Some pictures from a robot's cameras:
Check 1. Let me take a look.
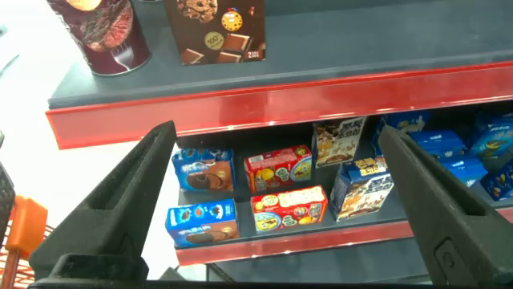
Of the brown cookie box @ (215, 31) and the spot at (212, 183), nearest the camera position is the brown cookie box @ (215, 31).
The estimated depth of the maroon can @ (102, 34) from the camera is 23.2 cm.
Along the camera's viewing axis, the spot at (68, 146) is 25.5 cm out.
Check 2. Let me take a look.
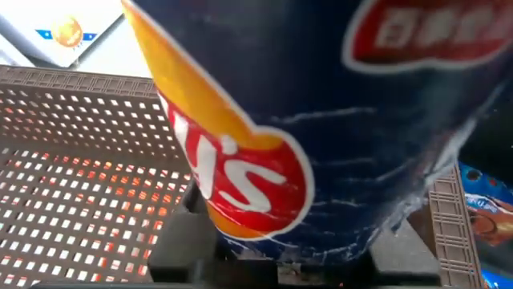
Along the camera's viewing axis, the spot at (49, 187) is 22.5 cm out.
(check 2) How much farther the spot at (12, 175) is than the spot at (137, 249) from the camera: 3.3 cm.
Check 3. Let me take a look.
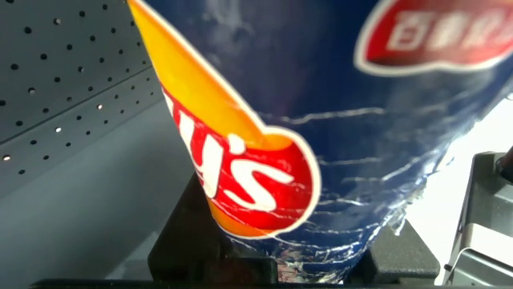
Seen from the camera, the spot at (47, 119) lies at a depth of 27.3 cm.
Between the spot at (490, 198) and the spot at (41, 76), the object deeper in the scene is the spot at (490, 198).
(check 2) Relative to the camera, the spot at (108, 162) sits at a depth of 22.9 cm.
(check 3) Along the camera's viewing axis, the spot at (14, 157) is 26.0 cm out.
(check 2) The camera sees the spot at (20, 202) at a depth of 22.0 cm.
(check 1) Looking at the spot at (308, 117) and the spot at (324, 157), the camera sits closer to the spot at (308, 117).
